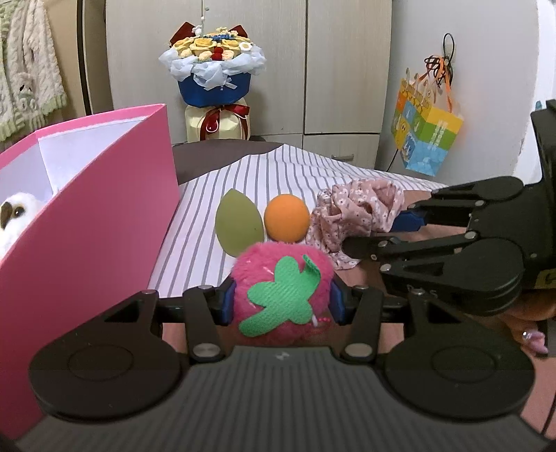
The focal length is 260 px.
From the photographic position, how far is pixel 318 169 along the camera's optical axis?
0.37 m

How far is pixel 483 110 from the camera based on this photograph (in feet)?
1.49

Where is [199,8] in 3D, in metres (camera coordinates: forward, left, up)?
(0.617, 0.264, 0.670)

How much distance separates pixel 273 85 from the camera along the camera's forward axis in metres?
0.83

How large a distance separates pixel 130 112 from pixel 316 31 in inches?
31.14

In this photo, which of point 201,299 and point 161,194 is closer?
point 201,299

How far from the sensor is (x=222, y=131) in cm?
67.7

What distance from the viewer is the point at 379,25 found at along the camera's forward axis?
73.8 cm

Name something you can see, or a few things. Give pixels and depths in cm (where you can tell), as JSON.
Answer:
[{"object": "white plush toy", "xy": [14, 217]}, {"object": "flower bouquet", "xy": [214, 63], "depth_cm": 51.7}, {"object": "striped cloth", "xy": [278, 174], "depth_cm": 32.3}, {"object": "open pink box", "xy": [90, 216], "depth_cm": 10.7}, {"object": "wardrobe", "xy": [348, 70], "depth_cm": 83.4}, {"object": "colourful paper bag", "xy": [426, 136], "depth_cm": 57.4}]

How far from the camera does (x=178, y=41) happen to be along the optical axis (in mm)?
527

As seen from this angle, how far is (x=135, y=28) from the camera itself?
0.60m

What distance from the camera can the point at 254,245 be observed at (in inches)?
5.56

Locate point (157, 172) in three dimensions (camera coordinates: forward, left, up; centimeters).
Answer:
(21.0, 10.8, 3.7)

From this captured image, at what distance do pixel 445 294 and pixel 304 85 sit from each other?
89.4 cm

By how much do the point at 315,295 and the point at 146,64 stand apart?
917 millimetres

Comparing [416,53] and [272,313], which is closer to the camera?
[272,313]

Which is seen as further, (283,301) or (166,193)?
(166,193)

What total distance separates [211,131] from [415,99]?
577mm
